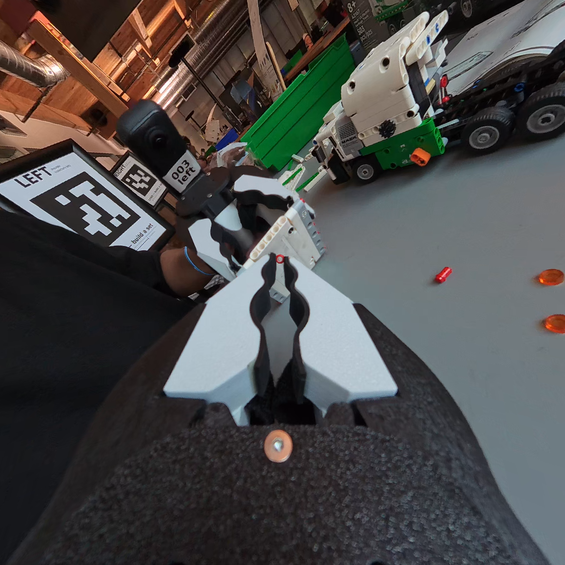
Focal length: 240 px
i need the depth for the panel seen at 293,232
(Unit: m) 0.184
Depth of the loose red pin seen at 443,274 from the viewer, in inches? 5.8
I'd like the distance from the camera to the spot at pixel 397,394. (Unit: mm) 63
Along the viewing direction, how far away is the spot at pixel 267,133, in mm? 534
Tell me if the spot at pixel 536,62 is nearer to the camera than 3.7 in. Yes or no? No.
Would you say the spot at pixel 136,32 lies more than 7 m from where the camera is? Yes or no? No.
